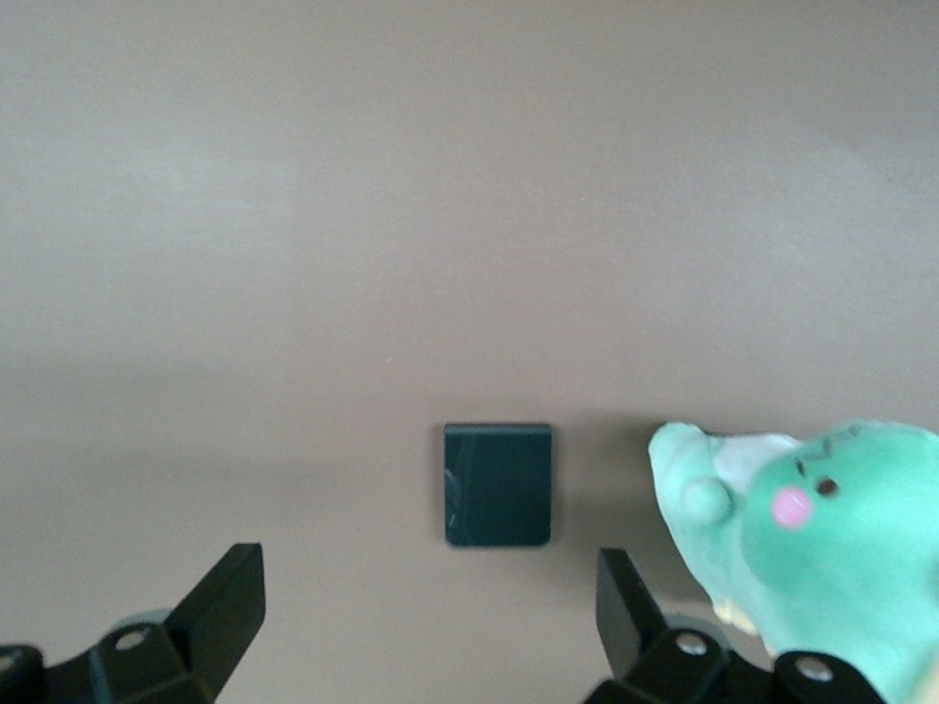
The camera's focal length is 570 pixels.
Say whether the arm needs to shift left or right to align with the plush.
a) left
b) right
b
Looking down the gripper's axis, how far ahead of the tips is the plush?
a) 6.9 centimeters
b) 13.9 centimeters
a
